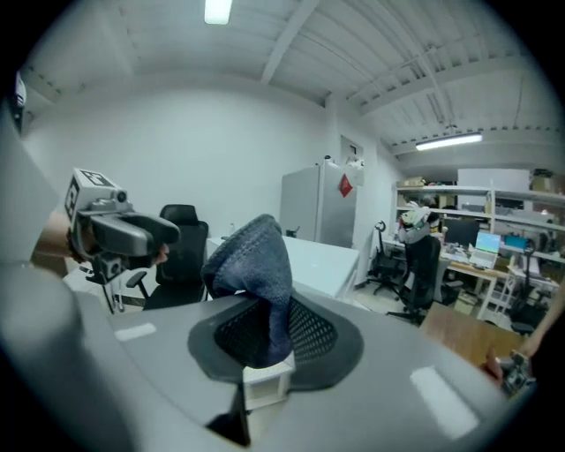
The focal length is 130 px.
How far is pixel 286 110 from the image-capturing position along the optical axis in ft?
4.369

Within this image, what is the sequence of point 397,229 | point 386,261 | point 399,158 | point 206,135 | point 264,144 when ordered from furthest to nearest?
point 399,158 → point 397,229 → point 386,261 → point 264,144 → point 206,135

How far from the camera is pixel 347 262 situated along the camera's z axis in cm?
31.6

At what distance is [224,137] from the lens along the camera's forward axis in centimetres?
113.2

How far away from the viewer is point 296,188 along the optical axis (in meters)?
1.132

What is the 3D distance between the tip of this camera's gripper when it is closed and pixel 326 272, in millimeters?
190

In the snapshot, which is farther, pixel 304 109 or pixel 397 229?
pixel 397 229

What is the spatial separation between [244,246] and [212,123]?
5.153ft

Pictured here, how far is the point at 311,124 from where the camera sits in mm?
1479

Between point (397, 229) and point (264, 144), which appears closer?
point (264, 144)

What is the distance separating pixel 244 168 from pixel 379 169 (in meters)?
2.464

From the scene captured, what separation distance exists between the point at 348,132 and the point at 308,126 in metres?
0.541

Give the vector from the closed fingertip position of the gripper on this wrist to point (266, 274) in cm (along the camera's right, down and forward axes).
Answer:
(-0.3, -2.1, -2.4)

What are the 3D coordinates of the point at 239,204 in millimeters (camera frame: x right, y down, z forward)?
(-420, -194, 1282)

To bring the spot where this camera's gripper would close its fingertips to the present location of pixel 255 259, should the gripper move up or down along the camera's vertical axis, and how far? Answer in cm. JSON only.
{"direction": "up", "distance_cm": 3.0}

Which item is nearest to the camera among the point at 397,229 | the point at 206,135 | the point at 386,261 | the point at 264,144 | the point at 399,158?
the point at 206,135

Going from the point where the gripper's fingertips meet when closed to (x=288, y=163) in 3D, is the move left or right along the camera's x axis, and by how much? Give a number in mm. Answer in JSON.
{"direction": "right", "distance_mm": 78}

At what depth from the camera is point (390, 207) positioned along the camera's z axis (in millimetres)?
2420

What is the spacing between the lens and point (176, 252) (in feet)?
3.210

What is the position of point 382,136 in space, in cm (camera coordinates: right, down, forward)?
(213.7, -186.0, 211.9)

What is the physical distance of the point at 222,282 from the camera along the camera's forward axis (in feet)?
0.277

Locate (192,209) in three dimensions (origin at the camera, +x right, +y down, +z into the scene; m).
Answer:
(-0.786, -0.126, 1.047)

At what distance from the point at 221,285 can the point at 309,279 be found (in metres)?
0.179

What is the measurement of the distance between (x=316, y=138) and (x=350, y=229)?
1.249 metres

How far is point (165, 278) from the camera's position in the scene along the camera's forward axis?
913 millimetres

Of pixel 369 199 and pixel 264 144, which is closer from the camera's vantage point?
pixel 264 144

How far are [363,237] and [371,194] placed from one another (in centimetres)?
64.4
